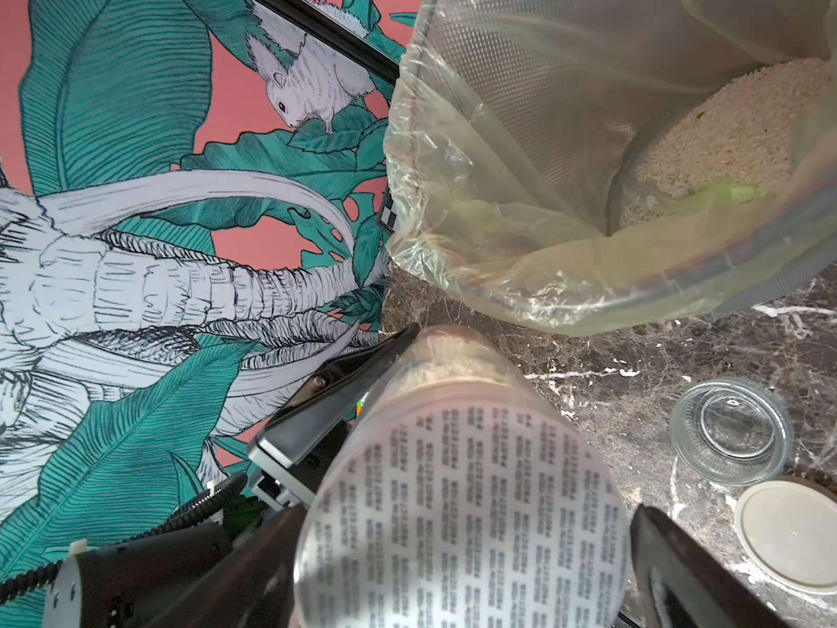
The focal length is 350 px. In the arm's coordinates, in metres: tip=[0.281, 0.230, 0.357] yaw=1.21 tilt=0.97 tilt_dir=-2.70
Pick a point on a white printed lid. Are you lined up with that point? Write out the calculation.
White printed lid: pixel (467, 515)
Spot straight below the gripper: (467, 523)
Gap right in the picture ~ 0.011 m
Gap up in the picture ~ 0.007 m
Picture right, in the arm's axes = (cos(yaw), sin(yaw)) = (cos(1.21), sin(1.21)) = (0.353, 0.936)
Picture up, in the arm's axes = (-sin(yaw), cos(yaw)) = (-0.936, 0.353)
Move = gap right * picture right + gap up * picture up = 0.011 * (0.353, 0.936) + 0.007 * (-0.936, 0.353) = (-0.003, 0.013) m
Target = tip + move = (0.281, 0.230) + (-0.003, 0.013) = (0.278, 0.243) m
Distance to move = sqrt((-0.003)**2 + 0.013**2) = 0.013 m
Lined up (within 0.02 m)? 0.013 < 0.02, so yes
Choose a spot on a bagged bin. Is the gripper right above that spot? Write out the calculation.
Bagged bin: pixel (541, 90)
Spot straight below the gripper: (467, 523)
Gap right in the picture ~ -0.073 m (as if seen from straight overhead; perspective puts the point's pixel right of the landing spot)
Gap up in the picture ~ 0.256 m
Picture right, in the arm's axes = (cos(yaw), sin(yaw)) = (cos(1.21), sin(1.21)) = (0.353, 0.936)
Picture up, in the arm's axes = (-sin(yaw), cos(yaw)) = (-0.936, 0.353)
Move = gap right * picture right + gap up * picture up = -0.073 * (0.353, 0.936) + 0.256 * (-0.936, 0.353) = (-0.265, 0.022) m
Target = tip + move = (0.281, 0.230) + (-0.265, 0.022) = (0.016, 0.252) m
Distance to move = sqrt((-0.265)**2 + 0.022**2) = 0.266 m
Lined up (within 0.02 m)? 0.266 >= 0.02, so no
